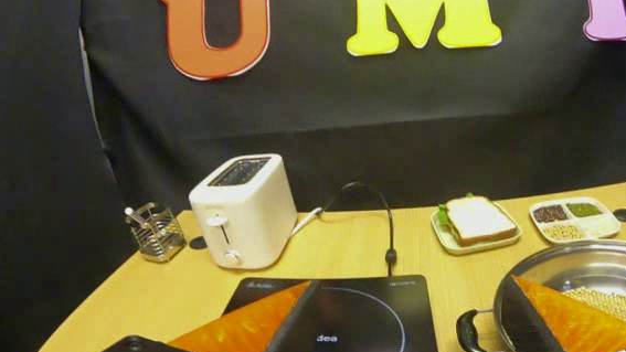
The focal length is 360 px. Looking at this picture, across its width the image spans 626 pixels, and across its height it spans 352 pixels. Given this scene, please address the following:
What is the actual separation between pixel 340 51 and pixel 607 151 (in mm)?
707

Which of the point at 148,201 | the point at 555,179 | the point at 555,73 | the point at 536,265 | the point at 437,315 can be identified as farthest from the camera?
the point at 148,201

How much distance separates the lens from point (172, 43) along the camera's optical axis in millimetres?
738

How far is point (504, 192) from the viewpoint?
2.402ft

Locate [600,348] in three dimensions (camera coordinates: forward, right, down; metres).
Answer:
(0.067, 0.077, 0.064)

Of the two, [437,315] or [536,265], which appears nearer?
[536,265]

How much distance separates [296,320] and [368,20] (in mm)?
694

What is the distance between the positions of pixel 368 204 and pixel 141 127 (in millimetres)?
602

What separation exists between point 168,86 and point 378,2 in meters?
0.527

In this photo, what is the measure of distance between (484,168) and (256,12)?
644 mm

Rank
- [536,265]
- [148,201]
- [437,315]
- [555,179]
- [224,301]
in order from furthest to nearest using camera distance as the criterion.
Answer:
[148,201], [555,179], [224,301], [437,315], [536,265]

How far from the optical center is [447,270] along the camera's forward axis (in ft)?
1.598

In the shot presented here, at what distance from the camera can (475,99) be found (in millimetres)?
672

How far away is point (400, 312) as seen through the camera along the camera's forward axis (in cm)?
37.7

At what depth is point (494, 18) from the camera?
0.605m

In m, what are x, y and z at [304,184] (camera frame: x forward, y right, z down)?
(0.812, -0.021, 0.023)

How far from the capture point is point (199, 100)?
777 millimetres

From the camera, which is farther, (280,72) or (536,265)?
(280,72)

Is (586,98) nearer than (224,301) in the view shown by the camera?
No

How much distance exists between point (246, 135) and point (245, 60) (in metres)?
0.187

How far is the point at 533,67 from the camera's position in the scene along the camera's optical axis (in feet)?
2.015

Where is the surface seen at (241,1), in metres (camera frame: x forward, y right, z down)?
(0.683, -0.185, -0.417)

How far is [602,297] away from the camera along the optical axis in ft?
0.966
